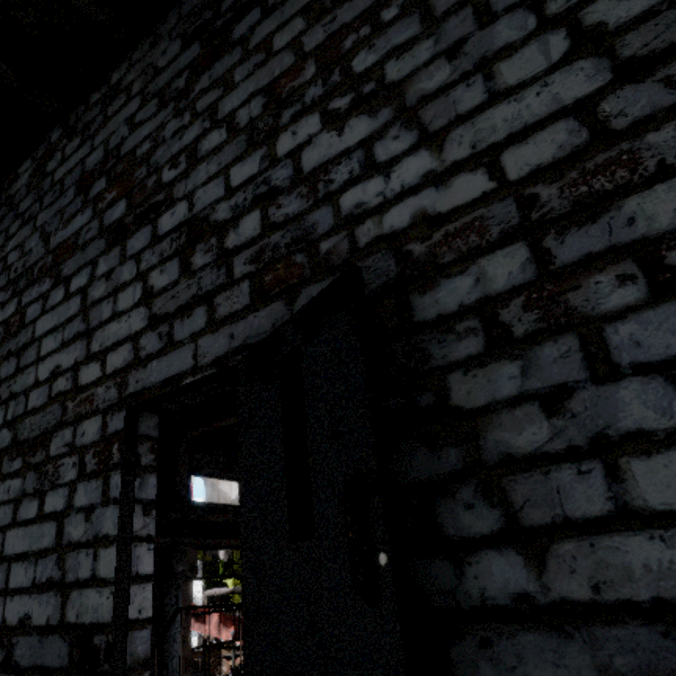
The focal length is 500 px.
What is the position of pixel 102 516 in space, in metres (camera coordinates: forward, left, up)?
(3.32, 1.64, -1.24)

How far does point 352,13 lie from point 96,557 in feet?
13.2

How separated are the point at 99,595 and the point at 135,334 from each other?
1829 millimetres

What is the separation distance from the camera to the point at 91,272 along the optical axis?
14.7 ft

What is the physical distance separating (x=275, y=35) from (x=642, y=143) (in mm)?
2901

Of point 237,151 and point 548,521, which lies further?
point 237,151

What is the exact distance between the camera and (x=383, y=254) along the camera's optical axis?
2.68 m

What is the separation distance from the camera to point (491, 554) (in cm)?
193

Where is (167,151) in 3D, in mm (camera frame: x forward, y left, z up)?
(4358, 1489, 1602)

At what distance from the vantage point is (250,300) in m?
3.16

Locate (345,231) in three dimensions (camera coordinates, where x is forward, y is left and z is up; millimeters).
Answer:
(2886, -36, 595)

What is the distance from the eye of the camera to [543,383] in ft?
6.67

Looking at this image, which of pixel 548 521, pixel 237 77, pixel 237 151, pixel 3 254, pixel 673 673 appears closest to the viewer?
pixel 673 673

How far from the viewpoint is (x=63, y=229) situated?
512cm

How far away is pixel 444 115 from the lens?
2.75 m

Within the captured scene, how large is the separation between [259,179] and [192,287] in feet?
2.90

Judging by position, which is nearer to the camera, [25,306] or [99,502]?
[99,502]

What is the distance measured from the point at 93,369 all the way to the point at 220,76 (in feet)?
8.62

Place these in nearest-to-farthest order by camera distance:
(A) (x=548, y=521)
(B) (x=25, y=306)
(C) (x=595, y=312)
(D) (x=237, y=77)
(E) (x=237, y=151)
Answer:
(A) (x=548, y=521)
(C) (x=595, y=312)
(E) (x=237, y=151)
(D) (x=237, y=77)
(B) (x=25, y=306)

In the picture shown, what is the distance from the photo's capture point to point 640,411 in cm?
182

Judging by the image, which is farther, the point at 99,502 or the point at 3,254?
the point at 3,254

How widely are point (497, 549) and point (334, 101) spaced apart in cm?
277

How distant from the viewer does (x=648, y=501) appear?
1723 mm
